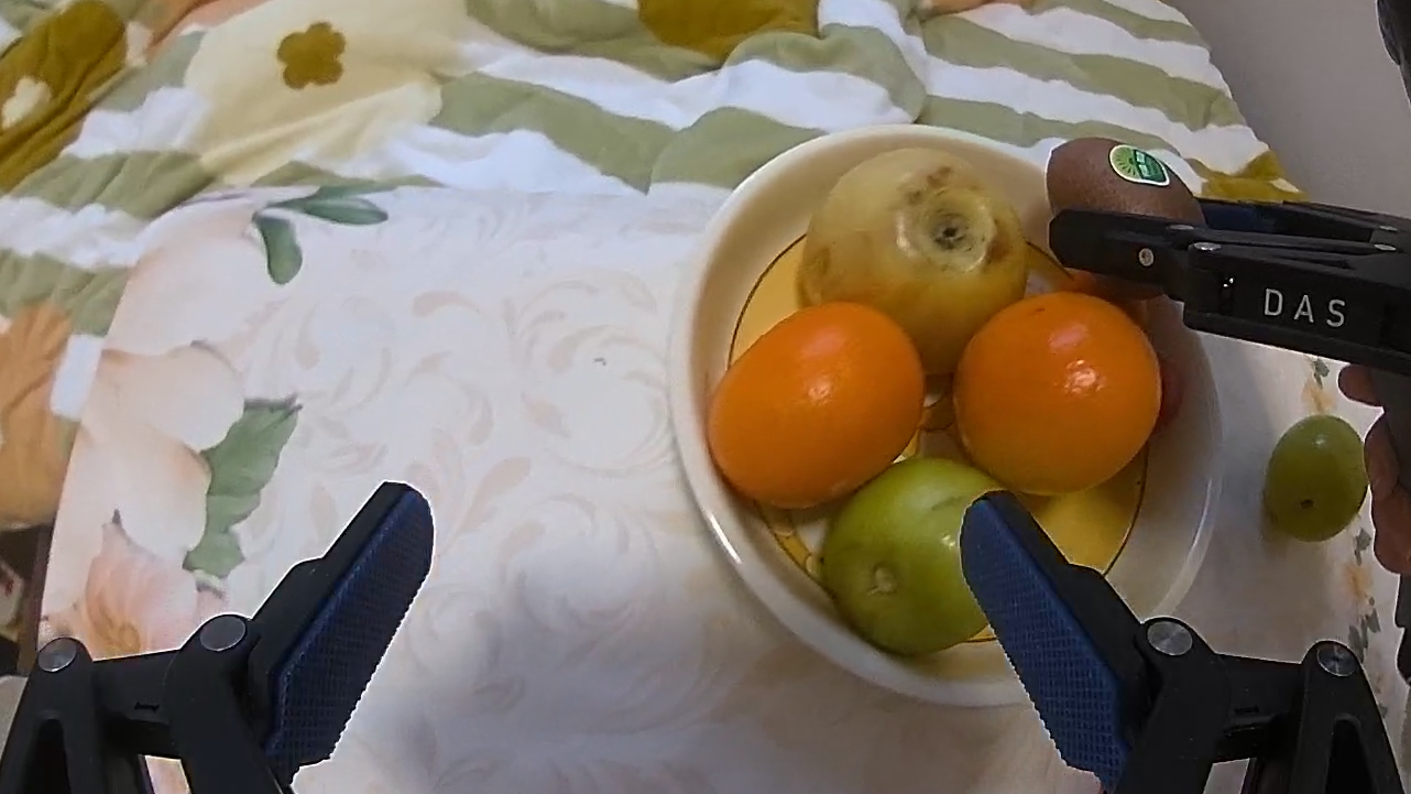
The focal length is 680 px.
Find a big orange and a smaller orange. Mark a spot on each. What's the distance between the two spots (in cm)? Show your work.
Big orange: at (1056, 382), depth ≈ 14.9 cm
Smaller orange: at (817, 408), depth ≈ 15.6 cm
Gap in the image plane ≈ 6.0 cm
Depth gap = 15.6 - 14.9 = 0.7 cm
Total distance = √(gap in the image plane² + depth gap²) = √(6.0² + 0.7²) = 6.0 cm
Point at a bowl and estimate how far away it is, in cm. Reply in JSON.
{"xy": [1141, 526], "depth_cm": 19.5}
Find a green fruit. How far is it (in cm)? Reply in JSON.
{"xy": [890, 556], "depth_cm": 15.2}
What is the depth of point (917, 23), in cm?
63.1
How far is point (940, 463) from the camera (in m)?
0.164
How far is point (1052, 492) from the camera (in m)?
0.159
